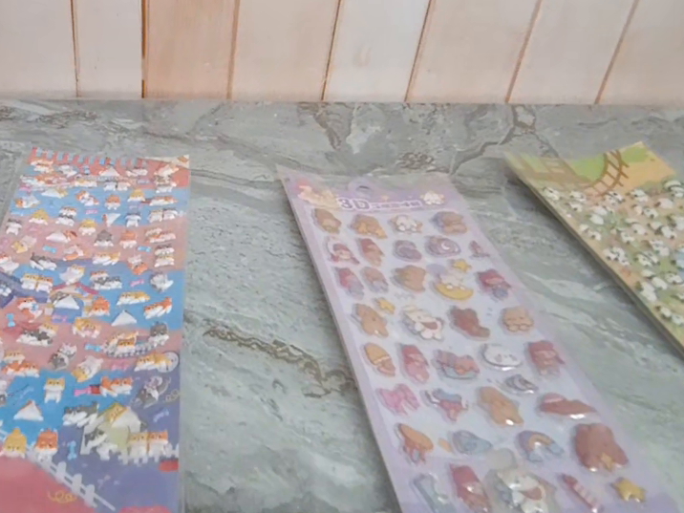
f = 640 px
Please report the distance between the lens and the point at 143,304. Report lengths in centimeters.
approximately 27.4 cm
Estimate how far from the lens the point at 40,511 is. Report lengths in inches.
approximately 7.8 in
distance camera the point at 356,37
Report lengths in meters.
approximately 0.463 m
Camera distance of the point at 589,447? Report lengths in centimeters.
approximately 27.4 cm
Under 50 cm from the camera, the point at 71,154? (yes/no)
yes
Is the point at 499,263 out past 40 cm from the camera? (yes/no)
no
